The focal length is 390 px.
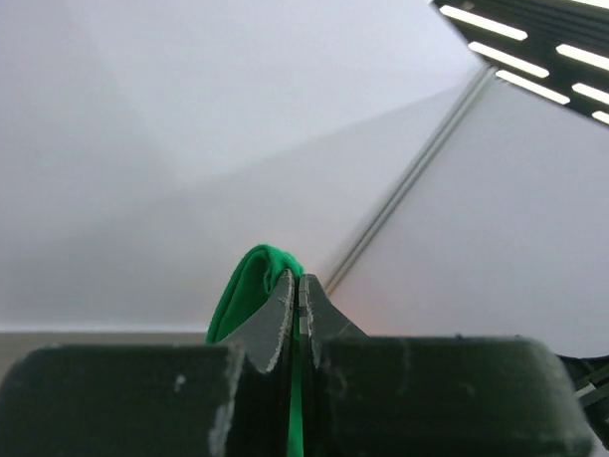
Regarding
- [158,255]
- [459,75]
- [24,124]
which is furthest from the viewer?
[459,75]

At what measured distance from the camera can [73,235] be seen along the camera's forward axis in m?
0.712

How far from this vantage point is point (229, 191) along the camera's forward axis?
0.813m

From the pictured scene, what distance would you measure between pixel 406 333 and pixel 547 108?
2.049ft

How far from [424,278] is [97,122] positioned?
31.34 inches

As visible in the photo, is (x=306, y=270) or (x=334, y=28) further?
(x=306, y=270)

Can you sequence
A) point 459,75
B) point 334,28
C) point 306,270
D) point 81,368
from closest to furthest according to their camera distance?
point 81,368, point 334,28, point 459,75, point 306,270

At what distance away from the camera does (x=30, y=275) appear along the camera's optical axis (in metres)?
0.718

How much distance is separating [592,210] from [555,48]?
330mm

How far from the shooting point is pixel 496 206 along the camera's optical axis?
0.894 m

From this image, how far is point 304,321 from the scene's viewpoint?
97mm

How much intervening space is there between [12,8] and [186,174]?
33.8 centimetres

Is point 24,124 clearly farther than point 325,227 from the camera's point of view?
No

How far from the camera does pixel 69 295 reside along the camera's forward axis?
78.4 centimetres

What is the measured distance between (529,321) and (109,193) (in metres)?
0.861

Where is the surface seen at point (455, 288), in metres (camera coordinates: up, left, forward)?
(-0.143, -0.362, 0.931)

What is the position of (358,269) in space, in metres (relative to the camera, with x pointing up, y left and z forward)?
(-0.121, -0.161, 1.162)

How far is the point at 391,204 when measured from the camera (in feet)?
3.573

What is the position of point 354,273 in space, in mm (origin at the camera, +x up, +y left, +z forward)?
(-134, -151, 1170)

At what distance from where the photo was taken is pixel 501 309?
0.845 m

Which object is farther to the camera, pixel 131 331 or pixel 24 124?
pixel 131 331

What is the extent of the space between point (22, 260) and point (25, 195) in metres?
0.137

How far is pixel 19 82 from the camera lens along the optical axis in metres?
0.538
